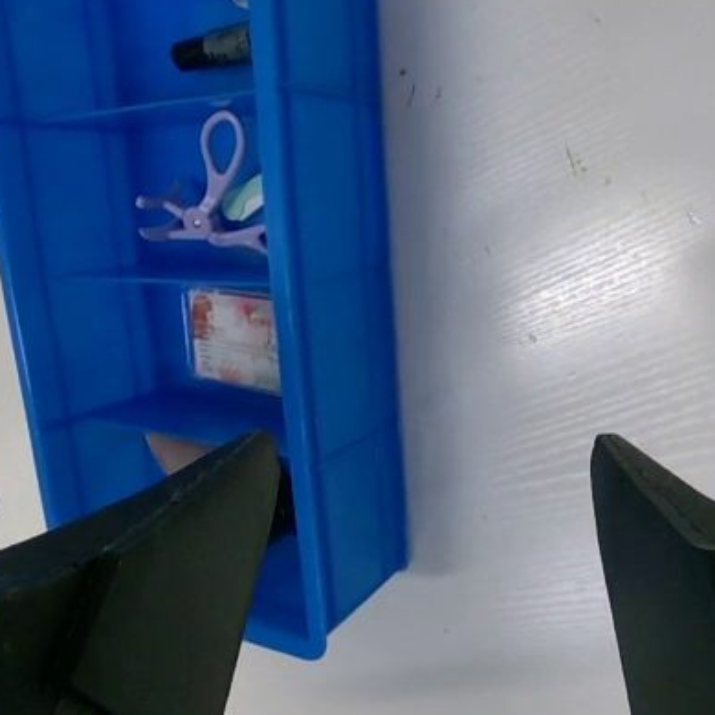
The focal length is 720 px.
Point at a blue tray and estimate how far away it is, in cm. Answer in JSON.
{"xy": [87, 116], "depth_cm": 37.3}
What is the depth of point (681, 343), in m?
0.304
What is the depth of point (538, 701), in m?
0.380
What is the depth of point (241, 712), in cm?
50.0
